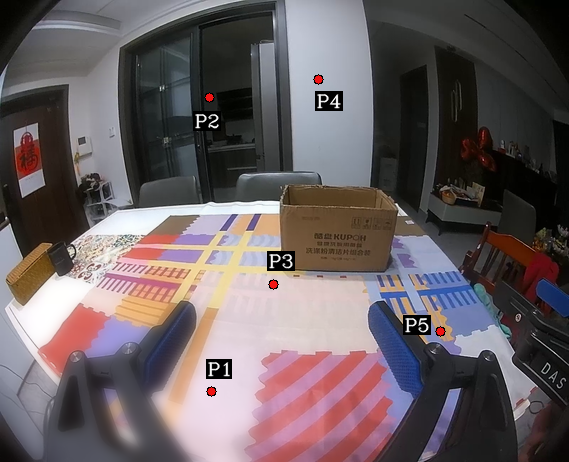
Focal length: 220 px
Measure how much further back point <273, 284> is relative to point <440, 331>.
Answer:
Approximately 153 mm
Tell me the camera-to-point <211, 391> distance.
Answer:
Approximately 236 mm
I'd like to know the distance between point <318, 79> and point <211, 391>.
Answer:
Approximately 1665 mm
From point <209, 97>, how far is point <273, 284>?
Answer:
Approximately 3836 mm
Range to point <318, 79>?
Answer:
Approximately 1192 mm
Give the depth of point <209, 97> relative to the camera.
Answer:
Approximately 3026 mm
